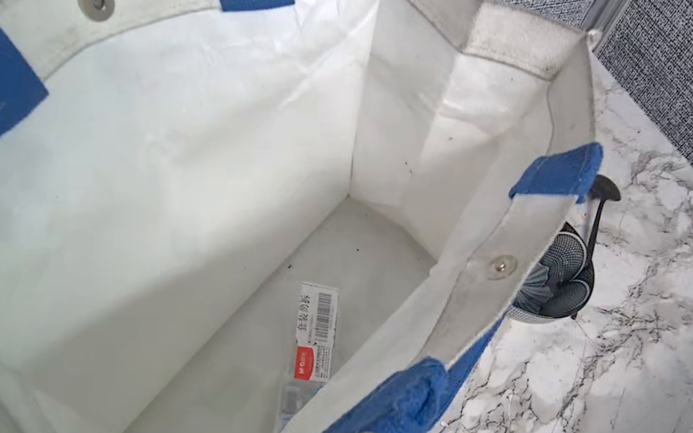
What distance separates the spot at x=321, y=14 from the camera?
About 29.2 cm from the camera.
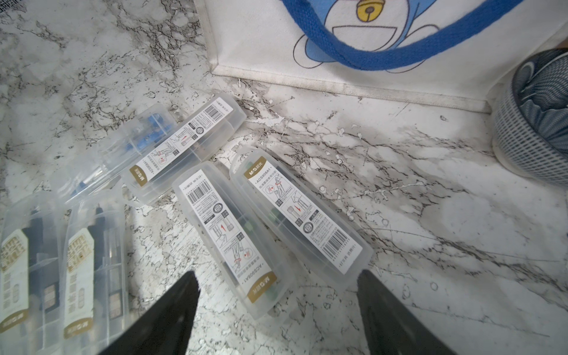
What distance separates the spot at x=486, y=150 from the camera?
About 19.3 cm from the camera.
